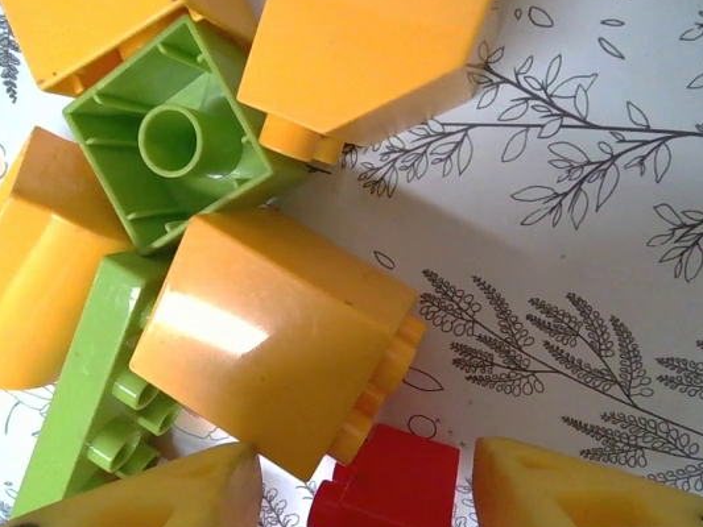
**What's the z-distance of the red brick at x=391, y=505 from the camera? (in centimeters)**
8.9 cm.

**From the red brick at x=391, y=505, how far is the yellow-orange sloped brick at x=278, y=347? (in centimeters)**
3.4 cm.

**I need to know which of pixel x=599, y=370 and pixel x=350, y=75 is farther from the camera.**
Pixel x=599, y=370.

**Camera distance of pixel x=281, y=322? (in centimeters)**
8.4 cm.

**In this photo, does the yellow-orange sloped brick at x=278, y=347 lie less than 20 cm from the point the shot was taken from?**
Yes.

